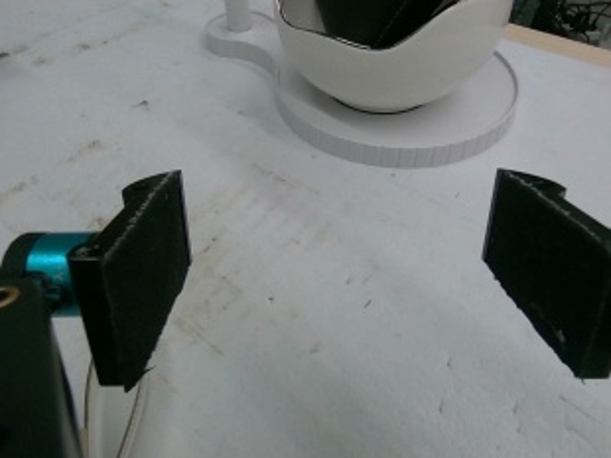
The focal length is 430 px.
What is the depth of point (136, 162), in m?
0.26
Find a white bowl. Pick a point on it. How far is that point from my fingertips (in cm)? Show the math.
Where the fingertips would meet: pixel (336, 245), depth: about 11.2 cm
White bowl: pixel (385, 79), depth: about 22.6 cm
Forward = object depth - fingertip depth = 22.6 - 11.2 = 11.4 cm
Right of the fingertips: about 3.5 cm
Down from the fingertips: about -8.1 cm
Straight-line distance = sqrt(forward^2 + right^2 + down^2) = sqrt(11.4^2 + 3.5^2 + (-8.1)^2) = 14.4 cm
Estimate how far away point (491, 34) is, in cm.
21.9
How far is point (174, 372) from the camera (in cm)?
17.4
